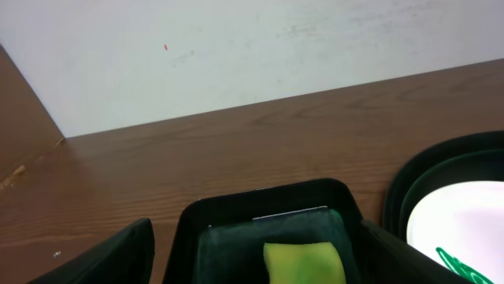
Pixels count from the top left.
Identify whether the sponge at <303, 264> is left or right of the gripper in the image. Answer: right
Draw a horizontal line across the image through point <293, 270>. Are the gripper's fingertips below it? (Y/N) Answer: N
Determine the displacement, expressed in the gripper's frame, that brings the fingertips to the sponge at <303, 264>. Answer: right 4.5 cm / down 12.4 cm / forward 8.5 cm
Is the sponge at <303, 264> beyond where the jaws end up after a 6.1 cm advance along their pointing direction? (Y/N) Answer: Y
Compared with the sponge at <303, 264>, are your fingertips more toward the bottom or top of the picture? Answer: top
